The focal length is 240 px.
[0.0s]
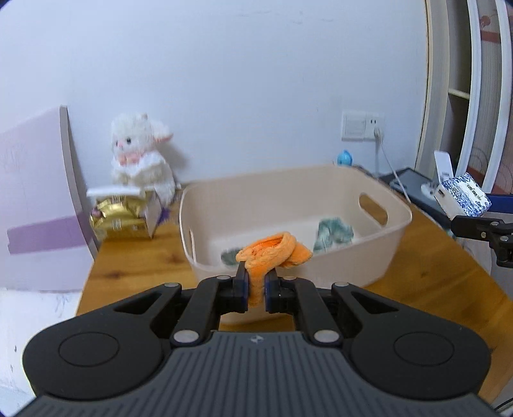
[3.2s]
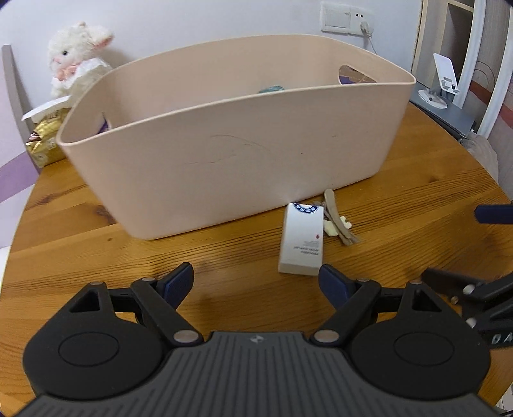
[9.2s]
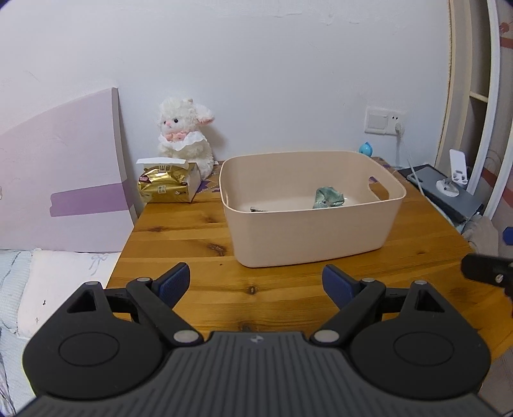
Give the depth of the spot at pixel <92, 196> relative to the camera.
~62.9 cm
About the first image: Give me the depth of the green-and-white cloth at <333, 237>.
~37.6 cm
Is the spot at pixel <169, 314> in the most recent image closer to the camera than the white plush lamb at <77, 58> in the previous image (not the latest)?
yes
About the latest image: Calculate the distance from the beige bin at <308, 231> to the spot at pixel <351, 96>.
~54.4 cm
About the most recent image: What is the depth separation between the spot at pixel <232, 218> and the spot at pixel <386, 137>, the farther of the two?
~41.4 cm
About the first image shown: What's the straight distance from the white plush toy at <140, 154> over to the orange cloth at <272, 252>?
~43.4 cm
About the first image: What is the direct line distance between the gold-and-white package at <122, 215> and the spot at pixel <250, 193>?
~25.0 cm
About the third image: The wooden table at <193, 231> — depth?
~44.8 cm
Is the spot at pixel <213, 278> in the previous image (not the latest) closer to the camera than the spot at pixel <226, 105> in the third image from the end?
yes
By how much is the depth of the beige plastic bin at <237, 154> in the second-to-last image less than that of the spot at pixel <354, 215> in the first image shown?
26.4 cm
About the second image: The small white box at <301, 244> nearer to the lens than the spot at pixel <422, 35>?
yes
